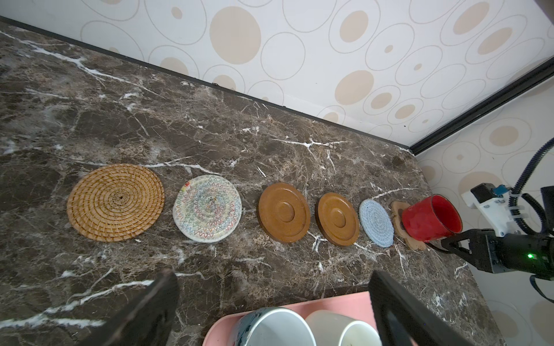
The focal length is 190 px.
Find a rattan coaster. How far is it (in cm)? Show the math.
Pixel: (116, 198)
Opposite edges: (108, 165), (123, 239)
Size in the image = √((123 - 108)² + (239 - 165)²) = 76 px
Actual size ≈ 10.5 cm
Distance from the camera = focal length × actual size / size in the image = 190 × 10.5 / 76 = 26.2 cm
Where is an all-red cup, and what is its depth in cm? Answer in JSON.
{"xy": [431, 220], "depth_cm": 42.8}
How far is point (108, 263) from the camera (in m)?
0.238
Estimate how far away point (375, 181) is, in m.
0.550
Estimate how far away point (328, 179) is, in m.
0.473
